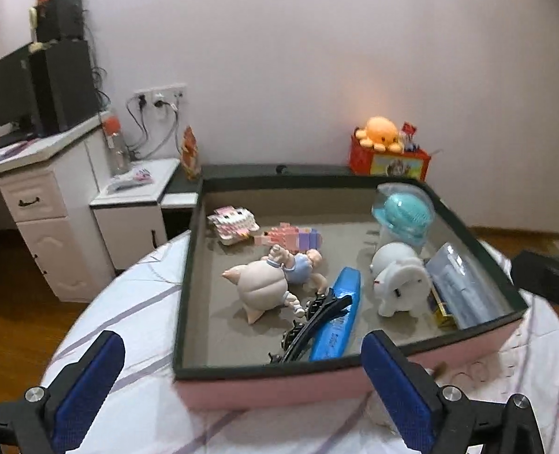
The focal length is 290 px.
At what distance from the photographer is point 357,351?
0.202 metres

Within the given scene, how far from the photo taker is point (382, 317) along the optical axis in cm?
22.9

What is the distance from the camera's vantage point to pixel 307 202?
0.343m

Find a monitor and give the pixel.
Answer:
(10, 97)

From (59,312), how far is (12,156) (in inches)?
28.94

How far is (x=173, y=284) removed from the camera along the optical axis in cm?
25.3

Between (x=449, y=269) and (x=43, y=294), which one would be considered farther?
(x=43, y=294)

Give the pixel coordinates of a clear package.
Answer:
[464,283]

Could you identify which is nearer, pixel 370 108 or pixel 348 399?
pixel 348 399

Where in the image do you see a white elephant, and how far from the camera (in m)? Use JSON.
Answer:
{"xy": [399, 283], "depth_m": 0.211}

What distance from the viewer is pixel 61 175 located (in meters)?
0.752

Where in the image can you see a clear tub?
(404, 216)

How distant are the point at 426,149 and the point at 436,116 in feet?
0.600

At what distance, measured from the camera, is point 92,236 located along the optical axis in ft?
3.129

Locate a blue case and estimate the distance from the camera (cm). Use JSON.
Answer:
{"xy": [338, 316], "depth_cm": 21.0}

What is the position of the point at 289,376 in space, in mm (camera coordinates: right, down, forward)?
(7, 79, 138)

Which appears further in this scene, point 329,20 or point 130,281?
point 329,20

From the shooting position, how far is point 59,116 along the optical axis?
77.5 centimetres

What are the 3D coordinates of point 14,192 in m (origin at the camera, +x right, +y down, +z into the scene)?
(-0.920, -0.150, 0.688)

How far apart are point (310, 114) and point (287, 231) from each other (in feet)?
3.564

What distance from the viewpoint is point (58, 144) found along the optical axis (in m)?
0.717

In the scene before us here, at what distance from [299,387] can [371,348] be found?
68 millimetres

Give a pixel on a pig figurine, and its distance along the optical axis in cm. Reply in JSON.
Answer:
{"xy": [264, 286], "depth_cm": 20.9}
